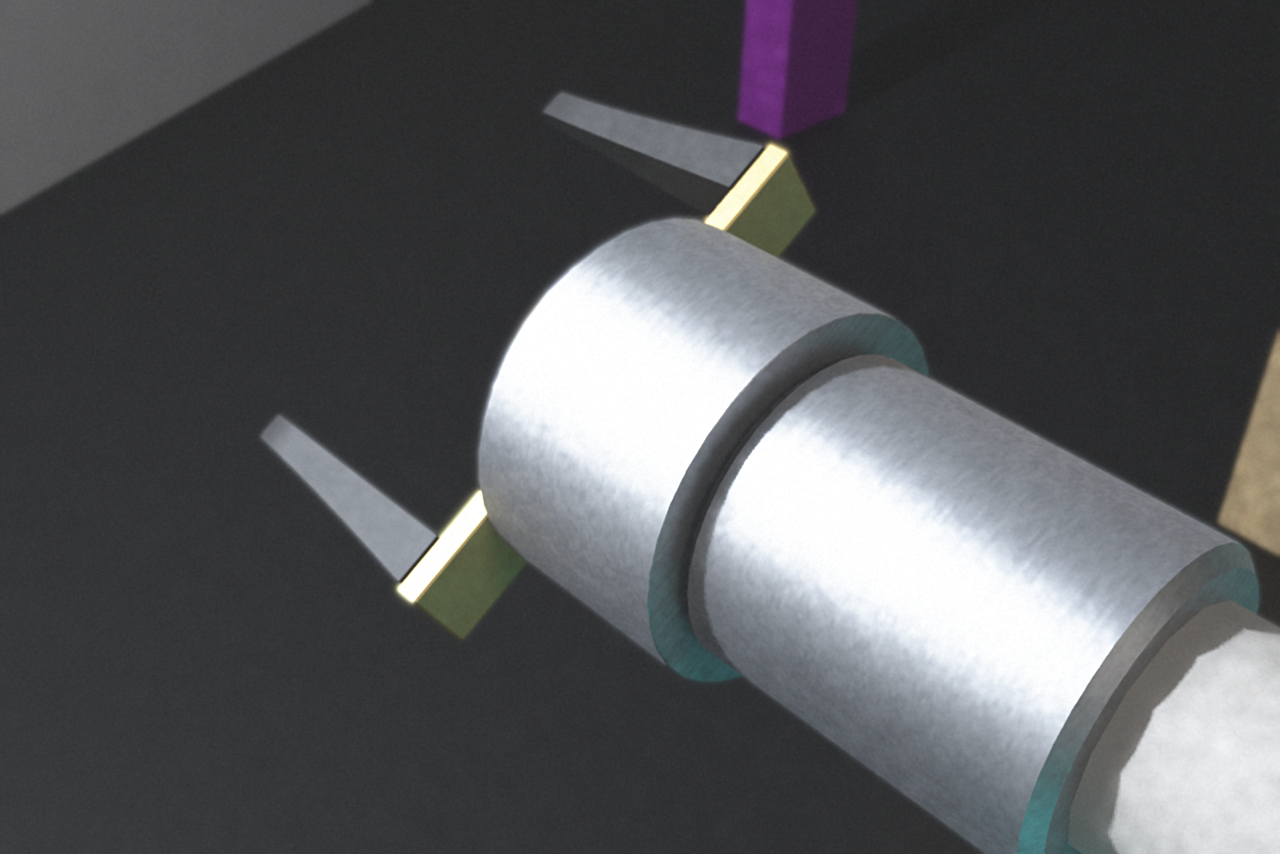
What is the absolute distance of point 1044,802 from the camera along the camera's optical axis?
24.4cm

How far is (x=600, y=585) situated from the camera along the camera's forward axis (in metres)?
0.299

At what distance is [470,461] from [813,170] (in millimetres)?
839

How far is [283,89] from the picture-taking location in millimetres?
2480

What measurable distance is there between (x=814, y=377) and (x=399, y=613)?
1.283 meters

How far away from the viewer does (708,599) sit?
0.940 ft

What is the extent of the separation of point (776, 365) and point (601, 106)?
0.397 feet

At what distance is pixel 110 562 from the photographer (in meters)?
1.575

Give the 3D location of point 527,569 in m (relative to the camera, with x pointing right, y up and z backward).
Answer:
(-0.113, -0.143, -1.586)

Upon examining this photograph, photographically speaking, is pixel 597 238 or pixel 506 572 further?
pixel 597 238

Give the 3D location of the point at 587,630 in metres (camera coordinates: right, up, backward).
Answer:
(-0.050, -0.195, -1.517)

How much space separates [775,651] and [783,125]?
2.161m

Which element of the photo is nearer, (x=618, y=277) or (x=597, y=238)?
(x=618, y=277)

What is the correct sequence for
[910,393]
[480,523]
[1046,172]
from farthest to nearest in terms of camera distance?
[1046,172] → [480,523] → [910,393]

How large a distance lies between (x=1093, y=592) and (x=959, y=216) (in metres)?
2.027

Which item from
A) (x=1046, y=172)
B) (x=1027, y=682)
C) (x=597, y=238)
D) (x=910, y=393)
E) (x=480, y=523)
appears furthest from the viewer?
(x=1046, y=172)

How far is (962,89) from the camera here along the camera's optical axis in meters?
2.558

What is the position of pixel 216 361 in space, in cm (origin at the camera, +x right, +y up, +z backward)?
(-49.9, 7.7, -186.6)

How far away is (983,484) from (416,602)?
0.395ft

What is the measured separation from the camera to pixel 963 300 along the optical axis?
6.656 feet

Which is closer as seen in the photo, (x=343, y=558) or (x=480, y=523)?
(x=480, y=523)

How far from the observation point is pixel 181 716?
1413mm

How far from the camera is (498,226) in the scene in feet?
7.048
